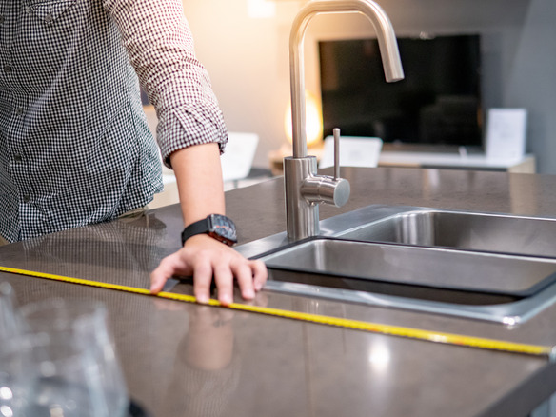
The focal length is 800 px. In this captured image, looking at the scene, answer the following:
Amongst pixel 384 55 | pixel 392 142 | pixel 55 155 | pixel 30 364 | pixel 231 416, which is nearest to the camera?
pixel 30 364

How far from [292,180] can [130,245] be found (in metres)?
0.27

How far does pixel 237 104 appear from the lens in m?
5.49

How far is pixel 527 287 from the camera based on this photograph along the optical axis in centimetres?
104

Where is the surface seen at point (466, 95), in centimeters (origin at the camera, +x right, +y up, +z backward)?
(104, 62, -445)

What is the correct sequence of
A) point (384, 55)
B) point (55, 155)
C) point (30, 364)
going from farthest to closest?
point (55, 155) → point (384, 55) → point (30, 364)

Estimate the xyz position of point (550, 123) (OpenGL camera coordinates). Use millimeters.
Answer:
(1464, 458, -4348)

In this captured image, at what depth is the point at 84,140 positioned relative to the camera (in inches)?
55.1

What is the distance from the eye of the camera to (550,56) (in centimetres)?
428

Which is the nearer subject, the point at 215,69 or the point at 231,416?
the point at 231,416

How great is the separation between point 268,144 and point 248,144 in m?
1.00

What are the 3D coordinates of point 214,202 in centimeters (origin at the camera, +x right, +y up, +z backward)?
(-9, 1, -109)

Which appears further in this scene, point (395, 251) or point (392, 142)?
point (392, 142)

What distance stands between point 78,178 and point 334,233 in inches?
19.2

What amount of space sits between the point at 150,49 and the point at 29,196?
43cm

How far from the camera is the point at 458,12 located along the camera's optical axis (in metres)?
4.52

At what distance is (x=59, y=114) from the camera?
1.38m

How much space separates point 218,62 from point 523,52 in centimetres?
211

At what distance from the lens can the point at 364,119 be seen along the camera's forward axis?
16.0 ft

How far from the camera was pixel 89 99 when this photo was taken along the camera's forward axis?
4.54ft

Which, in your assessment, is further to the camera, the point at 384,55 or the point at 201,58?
the point at 201,58

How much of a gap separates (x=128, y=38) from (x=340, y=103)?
3.81 meters

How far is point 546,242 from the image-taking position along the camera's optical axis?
1.28 metres
